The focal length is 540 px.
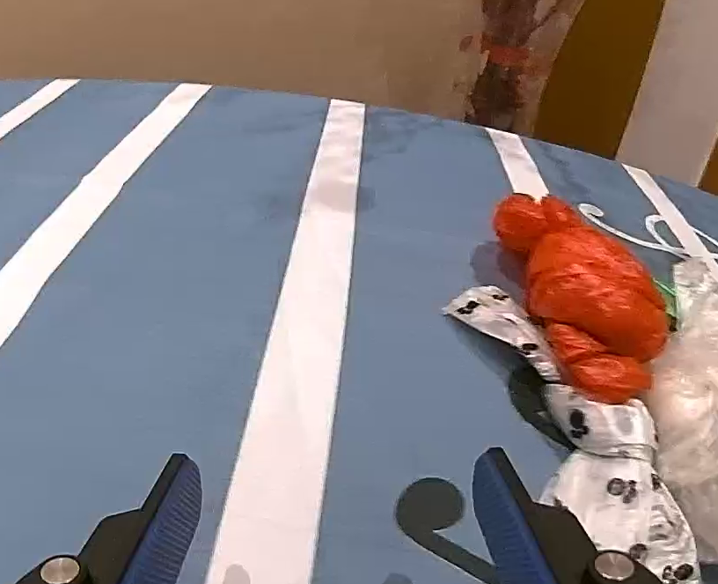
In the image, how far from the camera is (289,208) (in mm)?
284

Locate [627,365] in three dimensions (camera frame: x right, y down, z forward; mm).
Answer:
(96, 25, 176)

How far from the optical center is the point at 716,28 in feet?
2.269

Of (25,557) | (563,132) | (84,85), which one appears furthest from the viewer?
(563,132)

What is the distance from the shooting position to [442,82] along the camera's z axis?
0.820 m

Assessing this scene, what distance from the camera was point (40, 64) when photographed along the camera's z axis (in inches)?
31.28

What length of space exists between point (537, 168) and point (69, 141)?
338mm

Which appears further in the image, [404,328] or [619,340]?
[404,328]

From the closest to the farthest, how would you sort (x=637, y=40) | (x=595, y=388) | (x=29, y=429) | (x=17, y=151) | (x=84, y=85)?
1. (x=29, y=429)
2. (x=595, y=388)
3. (x=17, y=151)
4. (x=84, y=85)
5. (x=637, y=40)

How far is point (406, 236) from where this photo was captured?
0.920 ft

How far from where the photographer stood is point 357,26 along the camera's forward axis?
77.2cm

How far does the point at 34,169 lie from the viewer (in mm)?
288

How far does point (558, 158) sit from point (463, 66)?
0.556 feet

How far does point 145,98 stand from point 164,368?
30.1cm

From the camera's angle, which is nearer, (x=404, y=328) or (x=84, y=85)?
(x=404, y=328)

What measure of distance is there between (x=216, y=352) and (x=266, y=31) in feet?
2.402

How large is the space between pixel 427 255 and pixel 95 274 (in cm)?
15.8

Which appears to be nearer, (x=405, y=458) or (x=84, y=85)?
(x=405, y=458)

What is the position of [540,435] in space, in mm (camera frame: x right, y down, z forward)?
(68, 52, 188)

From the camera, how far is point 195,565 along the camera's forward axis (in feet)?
0.432

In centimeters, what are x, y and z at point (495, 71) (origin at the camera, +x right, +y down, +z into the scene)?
(13.8, -22.1, 50.2)

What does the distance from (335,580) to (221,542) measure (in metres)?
0.034

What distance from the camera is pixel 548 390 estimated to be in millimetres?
191
